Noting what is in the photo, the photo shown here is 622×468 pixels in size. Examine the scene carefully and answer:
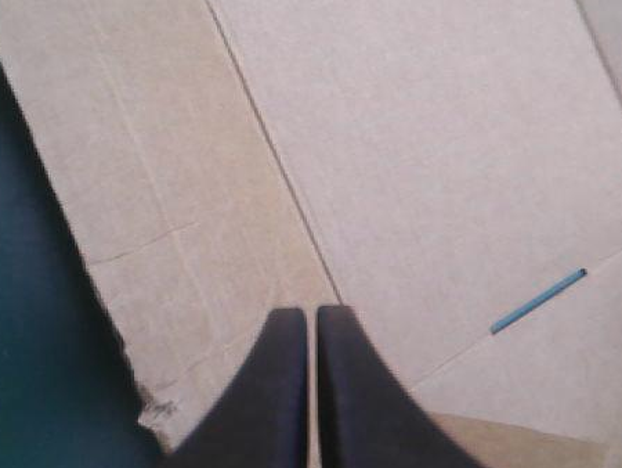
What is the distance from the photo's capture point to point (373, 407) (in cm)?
8.5

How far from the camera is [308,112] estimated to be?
28.7cm

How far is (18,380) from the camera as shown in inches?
9.78

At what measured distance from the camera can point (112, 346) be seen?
26.2 centimetres

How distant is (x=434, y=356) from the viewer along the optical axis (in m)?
0.304

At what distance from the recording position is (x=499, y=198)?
1.065ft

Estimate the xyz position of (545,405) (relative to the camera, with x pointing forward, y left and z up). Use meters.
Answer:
(0.326, -0.108, -0.078)

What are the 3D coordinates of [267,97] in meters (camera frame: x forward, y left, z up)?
(0.281, 0.018, 0.057)

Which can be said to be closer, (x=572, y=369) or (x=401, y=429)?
(x=401, y=429)

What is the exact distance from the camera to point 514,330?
0.323 m

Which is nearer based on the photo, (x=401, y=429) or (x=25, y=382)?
(x=401, y=429)

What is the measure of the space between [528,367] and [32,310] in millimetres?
217

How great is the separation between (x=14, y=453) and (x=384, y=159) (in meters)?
0.181

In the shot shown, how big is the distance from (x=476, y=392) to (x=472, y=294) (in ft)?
0.140

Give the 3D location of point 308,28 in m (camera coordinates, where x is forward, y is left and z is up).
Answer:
(0.290, 0.001, 0.089)

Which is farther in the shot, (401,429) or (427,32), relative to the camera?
(427,32)

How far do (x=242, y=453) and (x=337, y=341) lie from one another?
2.9 cm

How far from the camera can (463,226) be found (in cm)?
31.5

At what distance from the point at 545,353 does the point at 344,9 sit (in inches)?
7.27

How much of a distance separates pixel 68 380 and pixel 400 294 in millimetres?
137

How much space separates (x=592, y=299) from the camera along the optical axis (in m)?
0.343
